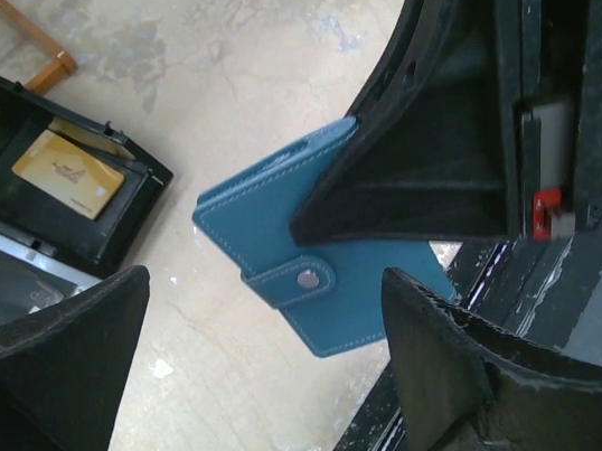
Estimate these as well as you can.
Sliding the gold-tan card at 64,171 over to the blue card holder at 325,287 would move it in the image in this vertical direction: down.
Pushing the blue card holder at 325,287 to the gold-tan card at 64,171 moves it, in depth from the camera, farther
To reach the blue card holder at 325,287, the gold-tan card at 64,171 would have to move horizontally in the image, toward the right.
